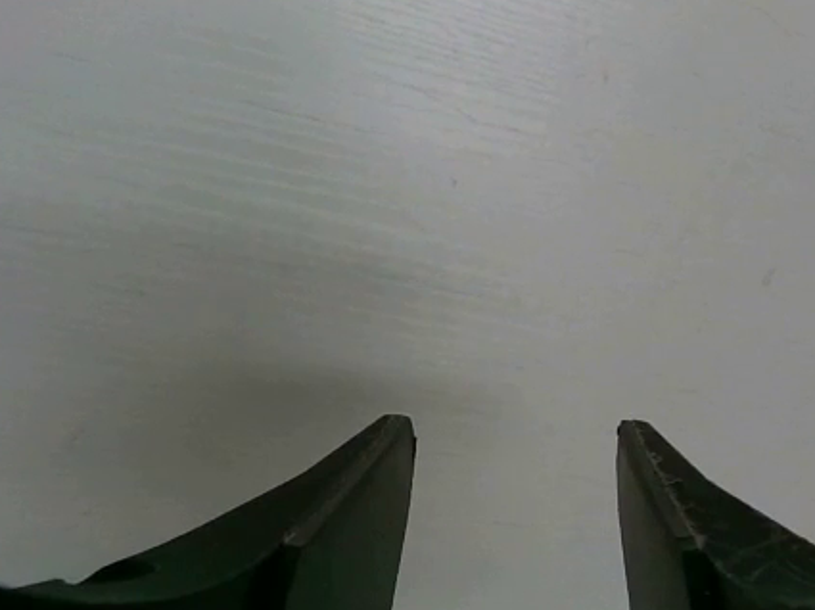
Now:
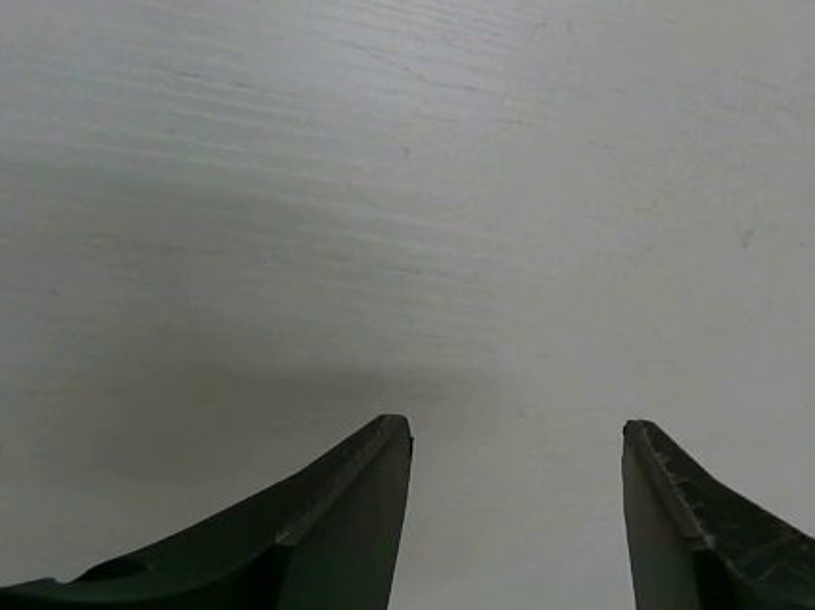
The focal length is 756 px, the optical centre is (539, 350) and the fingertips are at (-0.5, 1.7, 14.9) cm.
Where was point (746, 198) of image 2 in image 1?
[769, 240]
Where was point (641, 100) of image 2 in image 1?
[670, 145]
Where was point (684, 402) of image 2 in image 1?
[704, 431]
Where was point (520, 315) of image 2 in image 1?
[549, 338]
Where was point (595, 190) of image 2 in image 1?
[625, 226]
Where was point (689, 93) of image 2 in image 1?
[715, 140]
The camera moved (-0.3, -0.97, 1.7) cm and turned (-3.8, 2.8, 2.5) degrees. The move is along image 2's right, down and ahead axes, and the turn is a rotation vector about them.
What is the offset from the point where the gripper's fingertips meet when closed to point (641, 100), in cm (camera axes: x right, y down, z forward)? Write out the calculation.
In image 1: (670, 145)
Lens distortion: small
With the camera's turn undone = (670, 145) rotated by (3.8, -2.8, -2.5) degrees = (624, 87)
Shift in x = 624 - 641 = -17 px
Pixels from centre = 624 - 539 = 85 px
Depth = (focal length * move right - pixels from centre * move ahead) / shift = (756 * (-0.3) - 85 * 1.7) / (-17) = (-226.8 - 144.5) / (-17) = -371.3 / (-17) = 21.8 cm
Right of the camera = (x - centre x) * depth / focal length = (641 - 539) * 21.8 / 756 = 2.9 cm
Down from the camera = (y - centre y) * depth / focal length = (100 - 350) * 21.8 / 756 = -7.2 cm
From the fingertips = (right, down, depth) - fingertips = (2.9, -7.2, 21.8) - (-0.5, 1.7, 14.9) = (3.4, -8.9, 6.9) cm
Between the fingers? no
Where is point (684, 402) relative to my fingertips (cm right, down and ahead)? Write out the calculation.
In image 1: (704, 431)
Lens distortion: small
With the camera's turn undone = (704, 431) rotated by (3.8, -2.8, -2.5) degrees = (667, 374)
Shift in y = 374 - 402 = -28 px
Pixels from centre = 374 - 350 = 24 px
Depth = (focal length * move down - pixels from centre * move ahead) / shift = (756 * (-0.97) - 24 * 1.7) / (-28) = (-733.32 - 40.8) / (-28) = -774.12 / (-28) = 27.6 cm
Right of the camera = (x - centre x) * depth / focal length = (684 - 539) * 27.6 / 756 = 5.3 cm
Down from the camera = (y - centre y) * depth / focal length = (402 - 350) * 27.6 / 756 = 1.9 cm
From the fingertips = (right, down, depth) - fingertips = (5.3, 1.9, 27.6) - (-0.5, 1.7, 14.9) = (5.8, 0.2, 12.7) cm
Between the fingers? no
